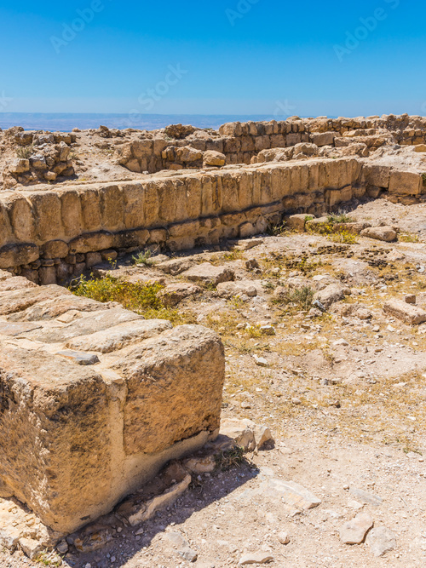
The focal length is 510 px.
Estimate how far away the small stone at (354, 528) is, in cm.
242.4
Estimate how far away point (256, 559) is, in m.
2.256
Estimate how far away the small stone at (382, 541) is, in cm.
235.7
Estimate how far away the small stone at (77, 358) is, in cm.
260.4
